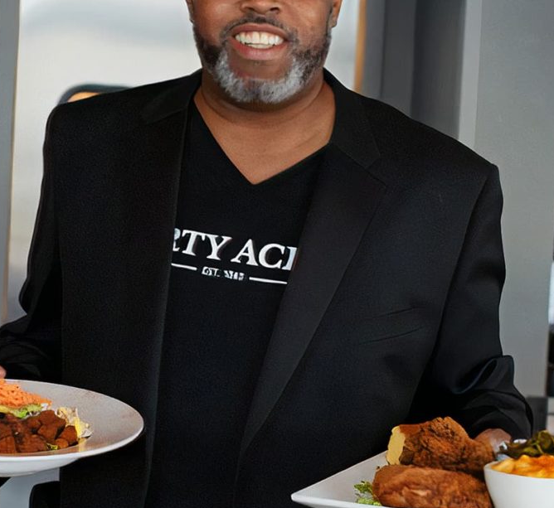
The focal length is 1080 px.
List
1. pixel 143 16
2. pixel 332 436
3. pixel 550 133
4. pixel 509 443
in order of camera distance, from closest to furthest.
pixel 509 443 → pixel 332 436 → pixel 550 133 → pixel 143 16

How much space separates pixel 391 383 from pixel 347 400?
0.26ft

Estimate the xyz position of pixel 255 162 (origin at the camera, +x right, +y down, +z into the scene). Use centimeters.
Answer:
(-3, -14, 170)

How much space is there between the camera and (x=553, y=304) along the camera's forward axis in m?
2.92

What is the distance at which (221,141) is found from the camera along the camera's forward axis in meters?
1.73

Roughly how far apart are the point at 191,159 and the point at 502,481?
740 mm

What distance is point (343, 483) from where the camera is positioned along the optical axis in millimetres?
1333

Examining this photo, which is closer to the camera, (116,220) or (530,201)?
(116,220)

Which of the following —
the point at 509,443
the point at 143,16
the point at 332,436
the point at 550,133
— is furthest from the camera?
the point at 143,16

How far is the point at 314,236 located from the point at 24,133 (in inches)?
66.7

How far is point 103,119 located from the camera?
5.89 feet

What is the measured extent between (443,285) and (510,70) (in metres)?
1.07

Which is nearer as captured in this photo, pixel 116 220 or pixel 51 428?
pixel 51 428

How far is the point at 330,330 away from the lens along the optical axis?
1.60 m

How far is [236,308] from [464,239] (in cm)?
37

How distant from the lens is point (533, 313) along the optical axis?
2.61m

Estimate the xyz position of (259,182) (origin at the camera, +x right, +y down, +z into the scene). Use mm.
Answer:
(-26, -110, 1670)

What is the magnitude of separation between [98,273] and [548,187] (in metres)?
1.31

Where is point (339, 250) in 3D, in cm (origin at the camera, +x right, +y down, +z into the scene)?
(9, 0, 158)

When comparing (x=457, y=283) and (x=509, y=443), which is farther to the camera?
(x=457, y=283)

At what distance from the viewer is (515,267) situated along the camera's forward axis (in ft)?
8.54

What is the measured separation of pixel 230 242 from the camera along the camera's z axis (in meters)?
1.62

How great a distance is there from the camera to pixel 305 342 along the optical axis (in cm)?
154
